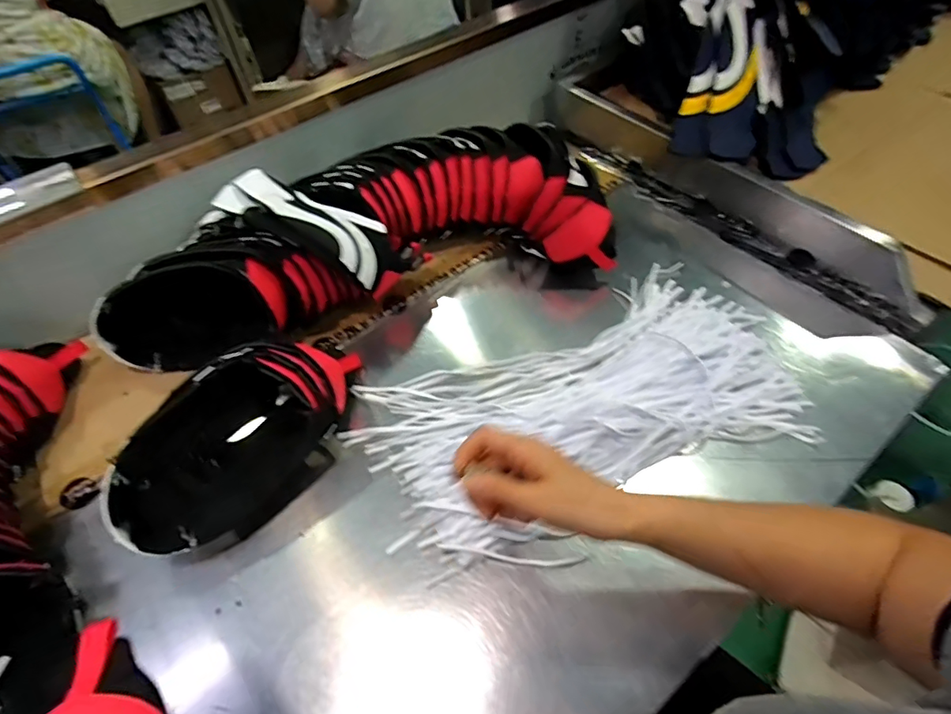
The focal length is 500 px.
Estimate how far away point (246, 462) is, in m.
0.46
